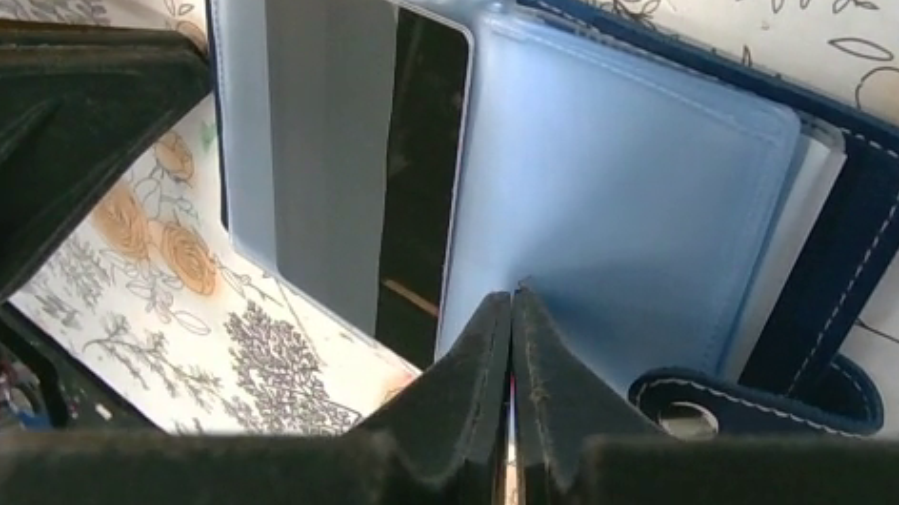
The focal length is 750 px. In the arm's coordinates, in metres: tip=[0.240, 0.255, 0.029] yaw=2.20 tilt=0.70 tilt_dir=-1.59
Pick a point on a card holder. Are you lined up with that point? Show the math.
Card holder: pixel (799, 376)
Going straight down, the gripper lands at: (551, 277)
Error right in the image ≈ 0.053 m
Error up in the image ≈ 0.000 m
Image right, in the arm's axes = (cos(yaw), sin(yaw)) = (cos(2.20), sin(2.20)) = (-0.589, 0.808)
Image up, in the arm's axes = (-sin(yaw), cos(yaw)) = (-0.808, -0.589)
Move = error right × image right + error up × image up = 0.053 × (-0.589, 0.808) + 0.000 × (-0.808, -0.589) = (-0.031, 0.043) m
Target = tip + move = (0.240, 0.255) + (-0.031, 0.043) = (0.209, 0.298) m
Length of the move = √((-0.031)² + 0.043²) = 0.053 m
Lined up (within 0.02 m)? 0.053 ≥ 0.02, so no
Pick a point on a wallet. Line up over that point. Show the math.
Wallet: pixel (701, 214)
Going straight down, the gripper lands at: (551, 277)
Error right in the image ≈ 0.033 m
Error up in the image ≈ 0.029 m
Image right, in the arm's axes = (cos(yaw), sin(yaw)) = (cos(2.20), sin(2.20)) = (-0.589, 0.808)
Image up, in the arm's axes = (-sin(yaw), cos(yaw)) = (-0.808, -0.589)
Move = error right × image right + error up × image up = 0.033 × (-0.589, 0.808) + 0.029 × (-0.808, -0.589) = (-0.043, 0.010) m
Target = tip + move = (0.240, 0.255) + (-0.043, 0.010) = (0.197, 0.265) m
Length of the move = √((-0.043)² + 0.010²) = 0.044 m
Lined up to begin with (within 0.02 m)? 0.044 ≥ 0.02, so no
